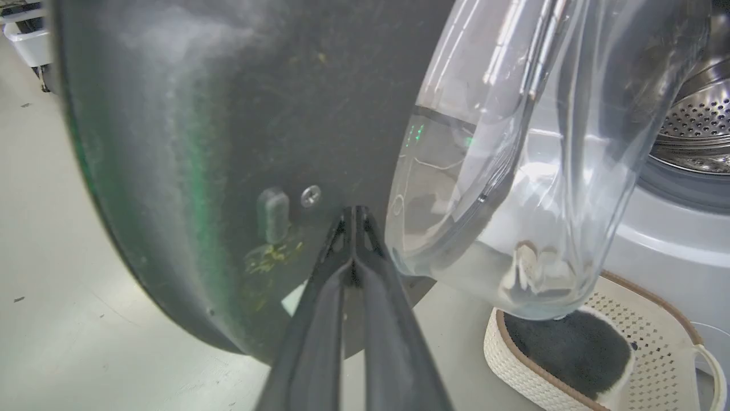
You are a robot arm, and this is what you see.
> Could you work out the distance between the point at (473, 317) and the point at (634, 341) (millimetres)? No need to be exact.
about 280 millimeters
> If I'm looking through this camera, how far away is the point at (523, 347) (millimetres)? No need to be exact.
about 499 millimeters
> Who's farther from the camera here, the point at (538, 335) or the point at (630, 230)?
the point at (538, 335)
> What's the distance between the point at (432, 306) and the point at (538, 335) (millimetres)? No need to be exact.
about 201 millimeters
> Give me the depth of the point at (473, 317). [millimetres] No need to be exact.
about 586 millimeters
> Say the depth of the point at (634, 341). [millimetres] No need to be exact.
about 475 millimeters
